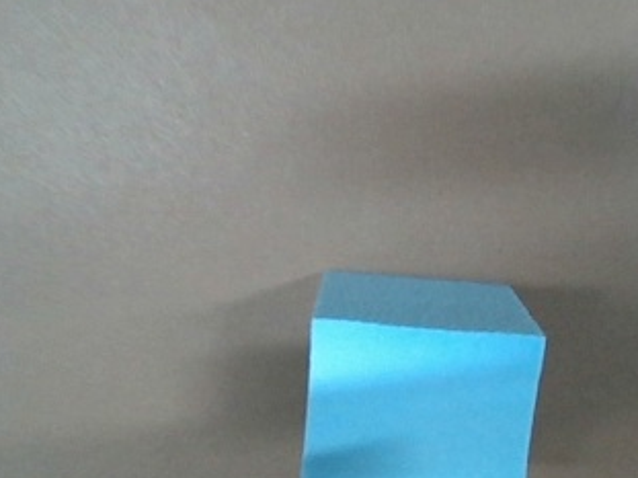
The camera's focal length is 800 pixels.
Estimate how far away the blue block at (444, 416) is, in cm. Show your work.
Actual size ≈ 5.5 cm
Edge pixels: (306, 406), (533, 424)
Size in the image = √((533 - 306)² + (424 - 406)²) = 228 px
Distance = focal length × actual size / size in the image = 800 × 5.5 / 228 = 19.3 cm
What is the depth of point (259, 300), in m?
0.25
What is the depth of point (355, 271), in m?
0.25
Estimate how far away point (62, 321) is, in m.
0.25
